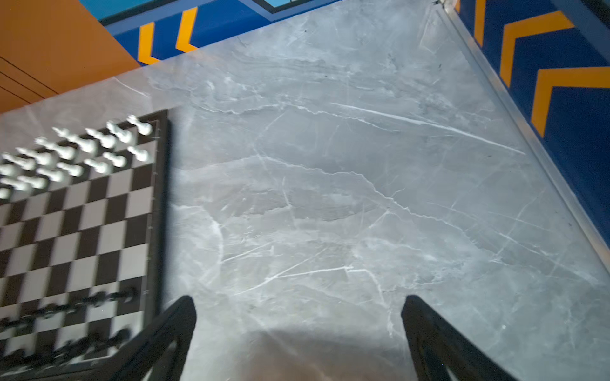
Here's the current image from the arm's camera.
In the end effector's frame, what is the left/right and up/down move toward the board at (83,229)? left 289mm, down 94mm
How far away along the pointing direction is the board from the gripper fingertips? 175mm
